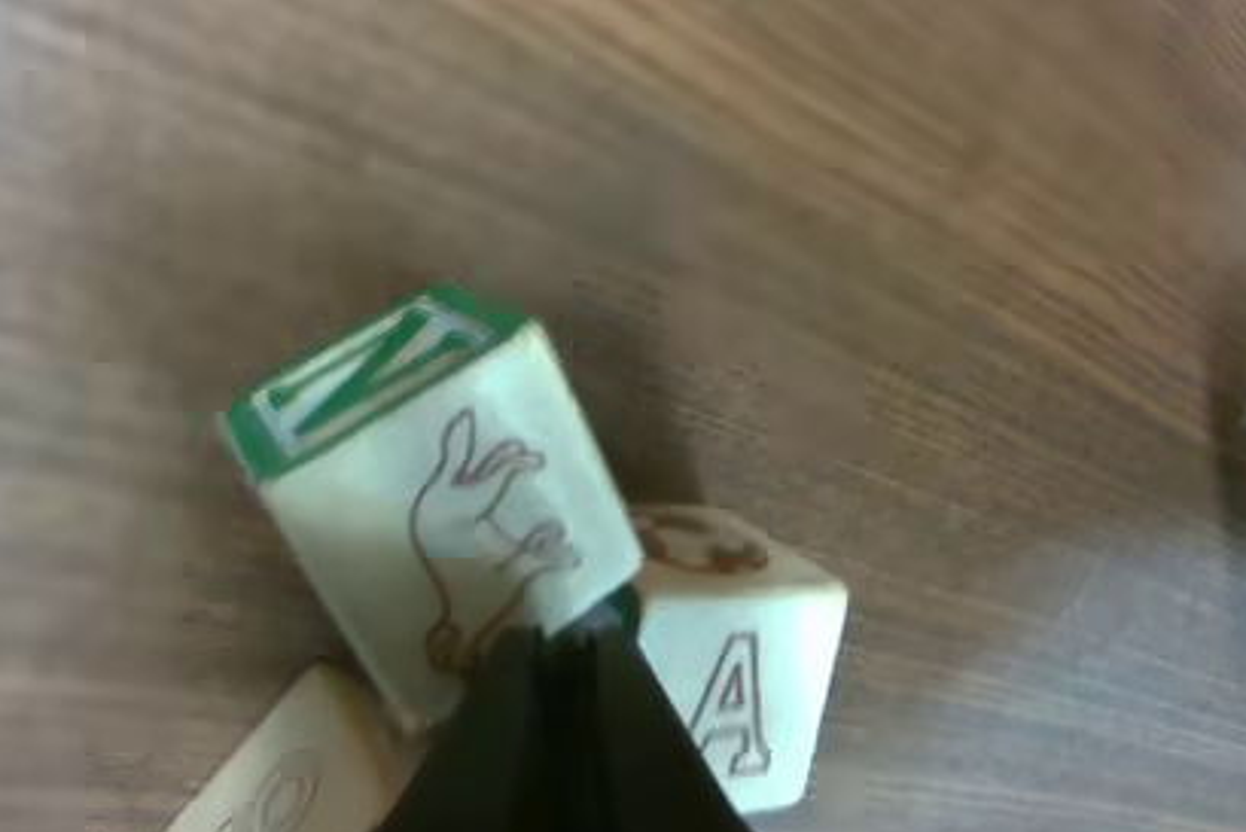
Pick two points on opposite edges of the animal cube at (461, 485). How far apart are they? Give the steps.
True size ≈ 2.9 cm
Edge pixels: (310, 574), (583, 414)
Size in the image = √((583 - 310)² + (574 - 414)²) = 316 px
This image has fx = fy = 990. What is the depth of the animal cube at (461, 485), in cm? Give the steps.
Distance = focal length × true size / size in the image = 990 × 2.9 / 316 = 9.1 cm
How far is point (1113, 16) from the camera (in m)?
0.165
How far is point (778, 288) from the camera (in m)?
0.143
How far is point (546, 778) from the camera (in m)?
0.079
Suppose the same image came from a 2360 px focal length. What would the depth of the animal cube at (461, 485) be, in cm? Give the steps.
Distance = focal length × true size / size in the image = 2360 × 2.9 / 316 = 21.7 cm
